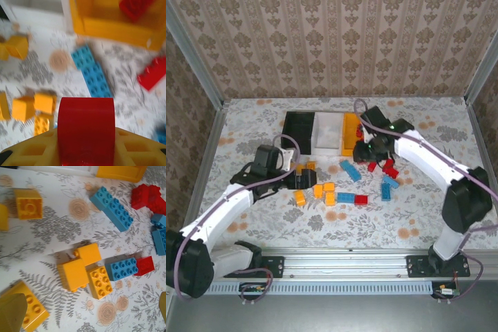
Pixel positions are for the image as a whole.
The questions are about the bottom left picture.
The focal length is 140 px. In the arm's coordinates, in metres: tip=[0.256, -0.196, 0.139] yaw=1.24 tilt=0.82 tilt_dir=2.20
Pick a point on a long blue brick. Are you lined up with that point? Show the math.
Long blue brick: at (115, 207)
Going straight down, the gripper lands at: (49, 286)
Gap right in the image: about 0.112 m
Gap up in the image: about 0.142 m
Image right, in the arm's axes = (cos(yaw), sin(yaw)) = (cos(1.24), sin(1.24)) = (0.325, 0.946)
Image up, in the arm's axes = (-sin(yaw), cos(yaw)) = (-0.946, 0.325)
Move = gap right * image right + gap up * image up = 0.112 * (0.325, 0.946) + 0.142 * (-0.946, 0.325) = (-0.098, 0.152) m
New position = tip + move = (0.256, -0.196) + (-0.098, 0.152) = (0.158, -0.044) m
Distance to move = sqrt((-0.098)^2 + 0.152^2) = 0.181 m
Lined up (within 0.02 m)? 0.181 >= 0.02, so no
